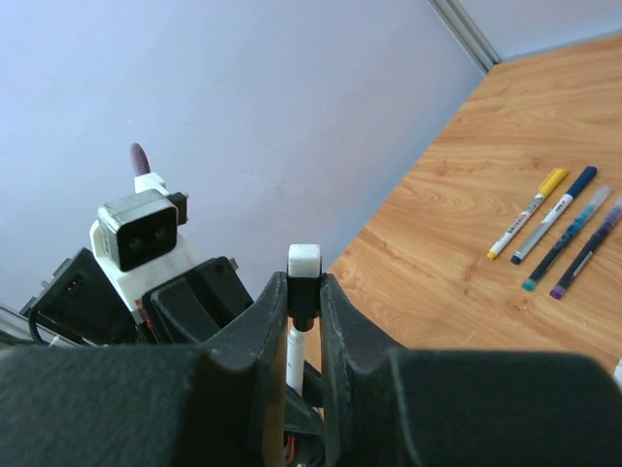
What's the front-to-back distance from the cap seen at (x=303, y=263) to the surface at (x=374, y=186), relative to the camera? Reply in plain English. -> Something like 70.9 cm.
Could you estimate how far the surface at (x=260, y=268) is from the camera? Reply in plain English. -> 81.9 cm.
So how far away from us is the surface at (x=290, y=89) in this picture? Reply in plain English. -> Roughly 74.7 cm.
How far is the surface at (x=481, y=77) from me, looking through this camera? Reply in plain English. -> It's roughly 84.5 cm from the lens.
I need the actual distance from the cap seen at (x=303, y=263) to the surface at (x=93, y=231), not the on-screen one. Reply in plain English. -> approx 16.1 cm
